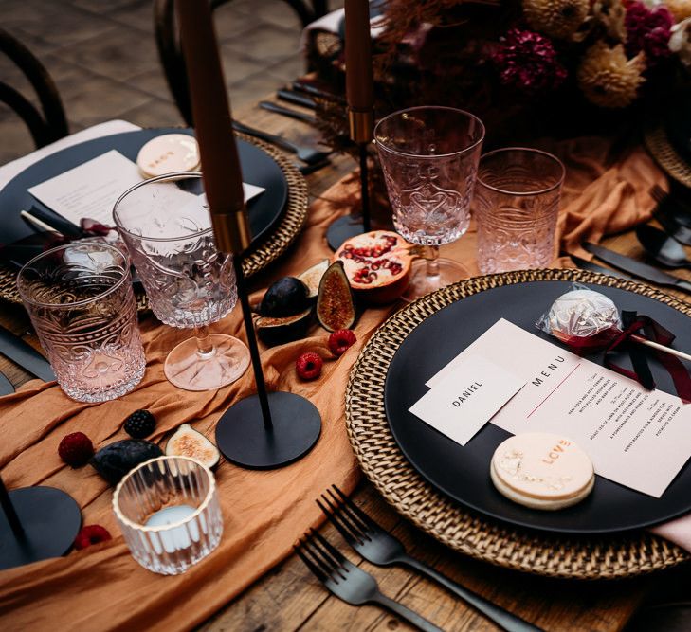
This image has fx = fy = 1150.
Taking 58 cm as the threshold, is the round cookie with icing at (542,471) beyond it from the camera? yes
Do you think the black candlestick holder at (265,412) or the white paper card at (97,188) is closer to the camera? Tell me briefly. The black candlestick holder, by the look of it.
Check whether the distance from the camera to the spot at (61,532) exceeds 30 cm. yes
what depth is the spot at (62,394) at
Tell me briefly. Close to 87.1 cm.
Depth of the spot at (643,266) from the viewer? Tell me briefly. Close to 97.4 cm.
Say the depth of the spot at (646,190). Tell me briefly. Roughly 106.6 cm.
